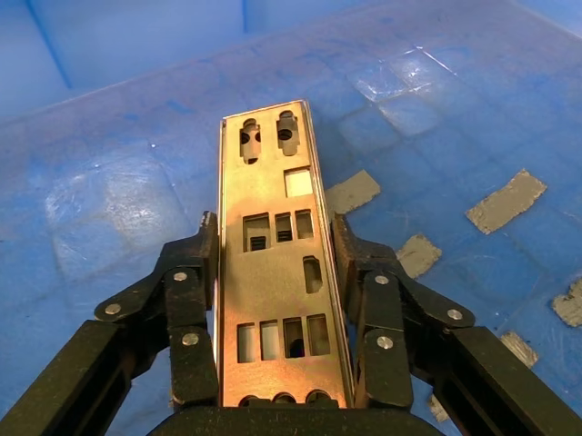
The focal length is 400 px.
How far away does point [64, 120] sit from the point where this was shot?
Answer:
Approx. 10.9 inches.
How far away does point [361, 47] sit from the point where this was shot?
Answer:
Approx. 13.1 inches.
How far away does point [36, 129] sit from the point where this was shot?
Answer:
Approx. 10.7 inches.
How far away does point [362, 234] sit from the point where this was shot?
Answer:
Approx. 8.9 inches.
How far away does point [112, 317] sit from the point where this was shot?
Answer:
Approx. 4.0 inches.
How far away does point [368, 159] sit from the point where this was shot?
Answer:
Approx. 10.2 inches.
